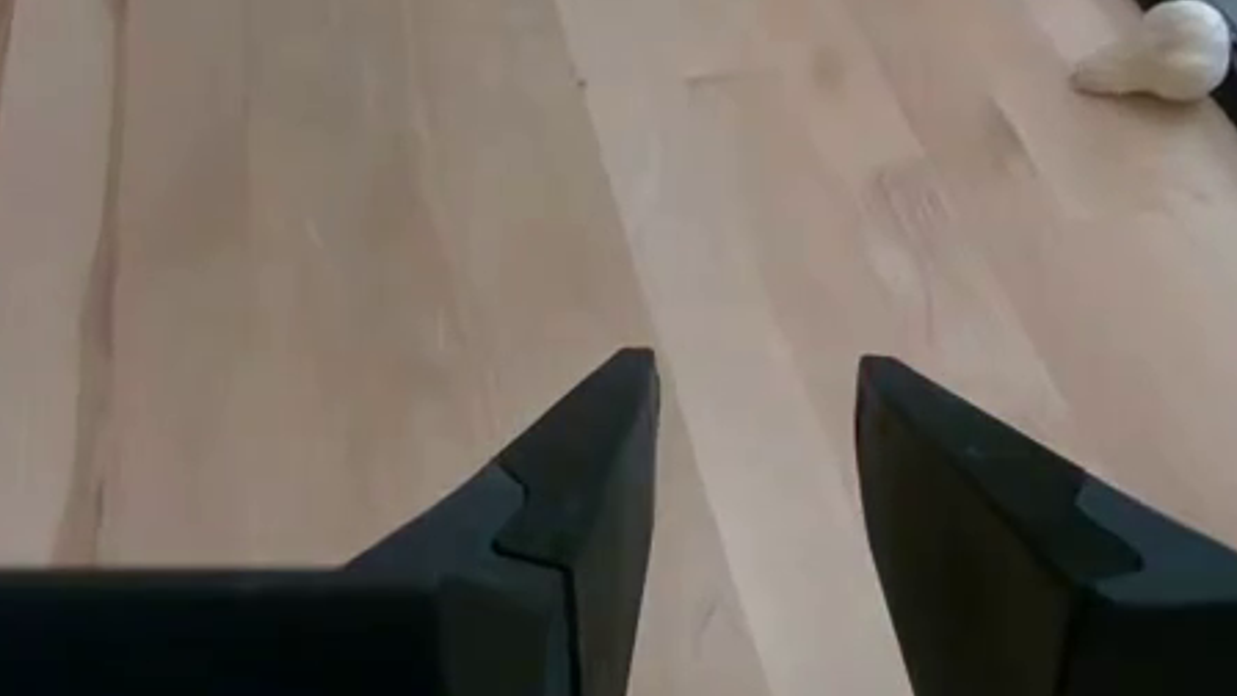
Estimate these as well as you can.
From the image, the width of the small white garlic bulb located at (1163, 62) is estimated at 38 mm.
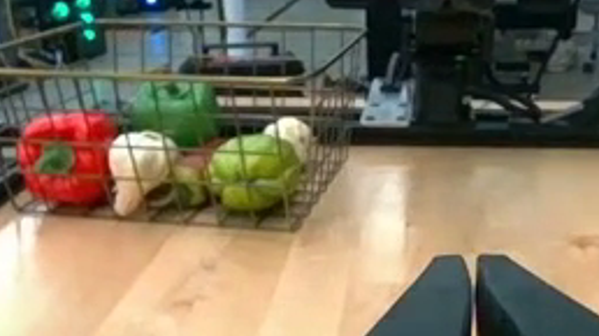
From the image, the width of the red pepper located at (68, 137) is estimated at 66 mm.
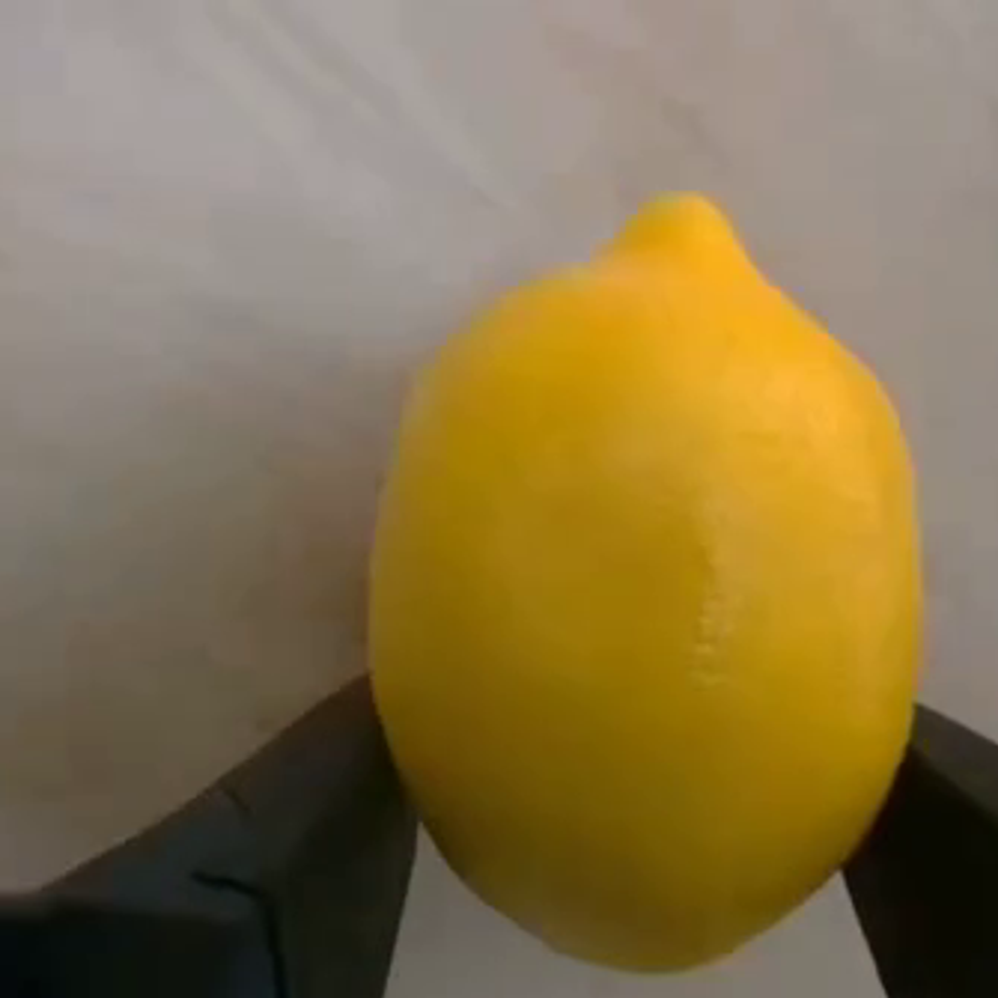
From the image, the width of the yellow lemon located at (644, 561) is estimated at 50 mm.
